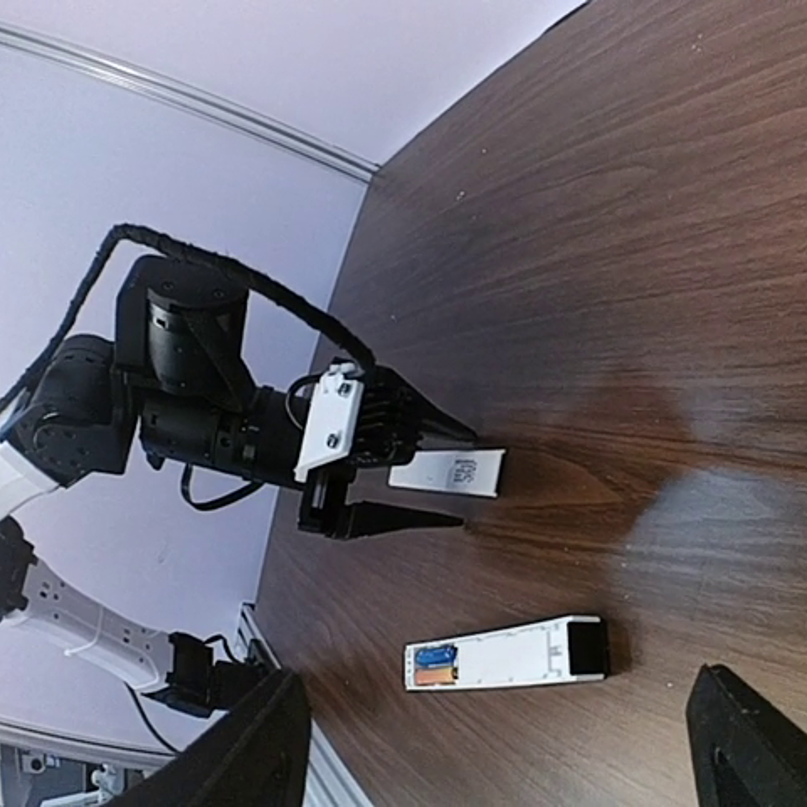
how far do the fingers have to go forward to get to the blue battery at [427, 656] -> about 16.3 cm
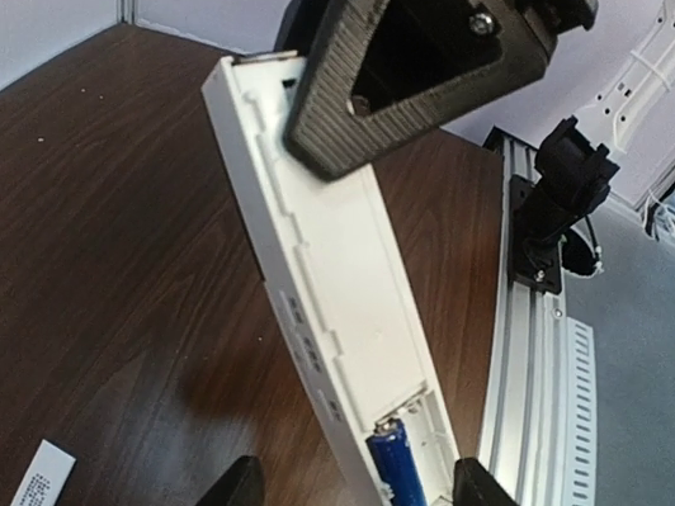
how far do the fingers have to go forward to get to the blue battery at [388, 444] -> about 0.7 cm
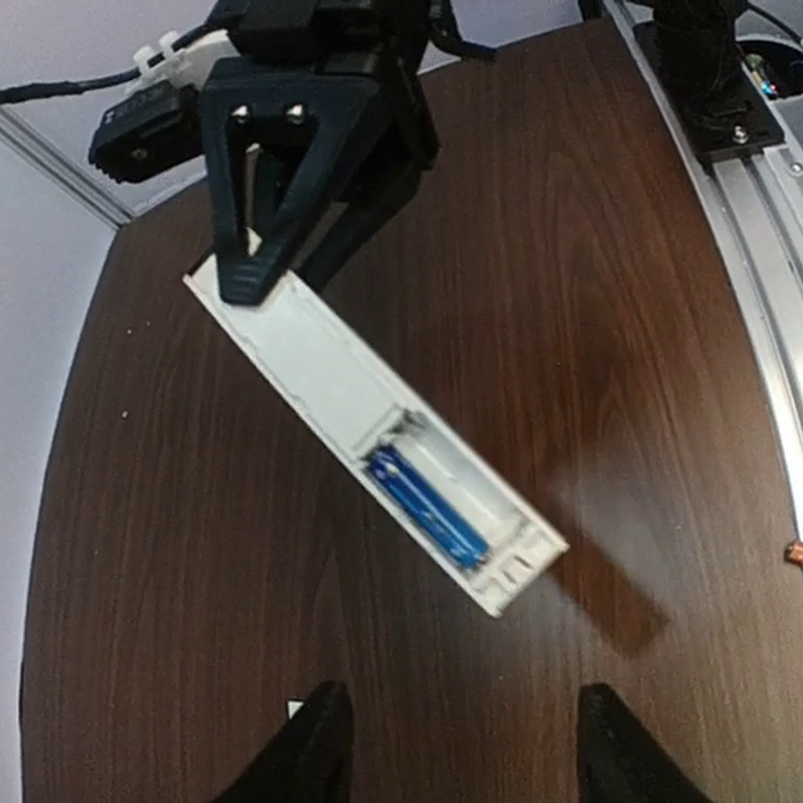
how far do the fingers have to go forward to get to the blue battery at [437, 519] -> about 6.9 cm
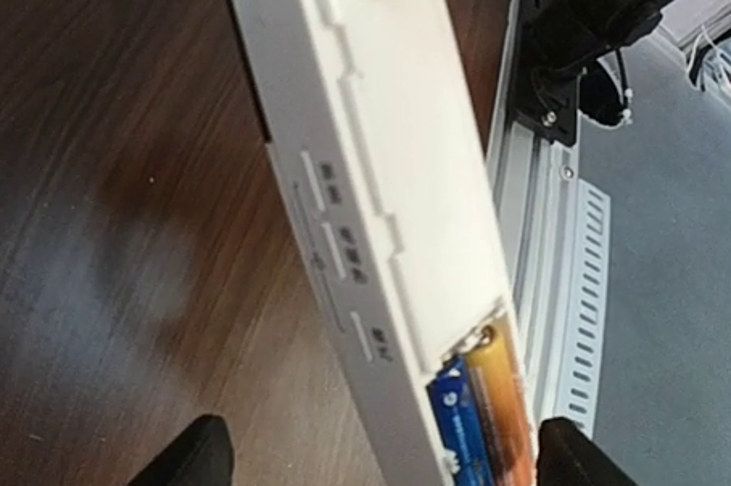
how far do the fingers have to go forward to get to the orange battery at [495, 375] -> about 0.6 cm
